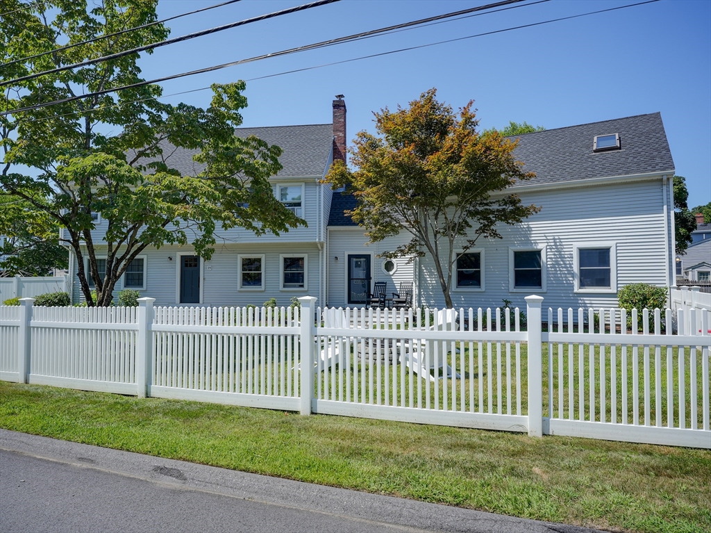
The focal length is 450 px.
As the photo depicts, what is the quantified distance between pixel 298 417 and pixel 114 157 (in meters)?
6.63

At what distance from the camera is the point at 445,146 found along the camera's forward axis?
42.8ft

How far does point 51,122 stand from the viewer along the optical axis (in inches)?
400

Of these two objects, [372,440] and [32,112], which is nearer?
[372,440]

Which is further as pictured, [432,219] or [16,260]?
[432,219]

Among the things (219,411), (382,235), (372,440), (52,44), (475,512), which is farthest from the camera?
(382,235)

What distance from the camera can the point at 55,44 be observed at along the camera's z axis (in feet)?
33.7

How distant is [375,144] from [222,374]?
407 inches

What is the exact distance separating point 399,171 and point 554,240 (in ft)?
18.6

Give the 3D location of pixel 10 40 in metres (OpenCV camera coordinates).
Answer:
(-7.67, -5.02, 10.00)

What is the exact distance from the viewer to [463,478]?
3.65 metres

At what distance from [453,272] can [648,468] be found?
12420 millimetres

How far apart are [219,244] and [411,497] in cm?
1629

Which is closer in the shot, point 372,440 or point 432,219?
point 372,440

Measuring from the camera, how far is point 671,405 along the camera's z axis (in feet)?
13.7

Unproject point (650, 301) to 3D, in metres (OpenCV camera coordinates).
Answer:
(8.12, 0.96, 12.38)

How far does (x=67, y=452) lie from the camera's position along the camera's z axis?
4.55 metres

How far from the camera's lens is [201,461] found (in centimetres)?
413

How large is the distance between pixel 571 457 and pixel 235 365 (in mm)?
4050

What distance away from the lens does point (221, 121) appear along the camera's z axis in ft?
36.6

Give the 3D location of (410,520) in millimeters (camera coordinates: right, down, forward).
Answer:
(388, 1784, 3154)

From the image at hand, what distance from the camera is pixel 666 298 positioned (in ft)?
40.7

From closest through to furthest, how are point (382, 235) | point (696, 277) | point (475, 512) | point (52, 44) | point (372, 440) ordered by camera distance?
point (475, 512), point (372, 440), point (52, 44), point (382, 235), point (696, 277)
